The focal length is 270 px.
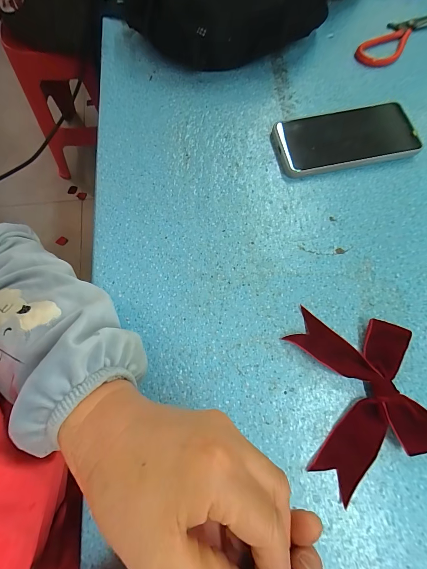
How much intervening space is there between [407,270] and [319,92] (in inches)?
9.89

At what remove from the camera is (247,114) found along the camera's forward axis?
337 mm

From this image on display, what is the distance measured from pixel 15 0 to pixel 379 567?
39.42 inches

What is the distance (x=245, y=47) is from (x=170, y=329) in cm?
46.3

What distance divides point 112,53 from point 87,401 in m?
0.434

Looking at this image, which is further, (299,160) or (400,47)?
(400,47)

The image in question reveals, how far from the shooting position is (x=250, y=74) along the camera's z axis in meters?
0.358

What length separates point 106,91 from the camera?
337 mm

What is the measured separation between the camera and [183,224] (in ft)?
0.981

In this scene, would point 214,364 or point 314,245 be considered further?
point 314,245

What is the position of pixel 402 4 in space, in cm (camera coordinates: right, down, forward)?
(27.5, -41.0, 39.7)

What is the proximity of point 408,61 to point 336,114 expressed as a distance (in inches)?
6.10

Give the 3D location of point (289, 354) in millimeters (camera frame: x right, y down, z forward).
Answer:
(71, 66, 270)

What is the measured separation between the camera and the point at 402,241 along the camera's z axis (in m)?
0.307

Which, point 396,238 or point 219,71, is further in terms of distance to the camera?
point 219,71

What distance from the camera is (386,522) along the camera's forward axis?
0.241 metres

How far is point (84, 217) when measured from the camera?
1110 mm

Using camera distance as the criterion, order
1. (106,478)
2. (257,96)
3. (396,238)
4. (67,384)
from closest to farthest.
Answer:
1. (106,478)
2. (67,384)
3. (396,238)
4. (257,96)

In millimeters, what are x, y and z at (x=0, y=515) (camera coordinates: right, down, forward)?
(-127, 137, 162)

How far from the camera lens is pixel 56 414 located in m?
0.153

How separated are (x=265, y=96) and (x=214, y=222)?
19.1cm

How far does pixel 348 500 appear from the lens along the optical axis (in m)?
0.243

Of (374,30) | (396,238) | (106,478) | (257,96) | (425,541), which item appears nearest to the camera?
(106,478)
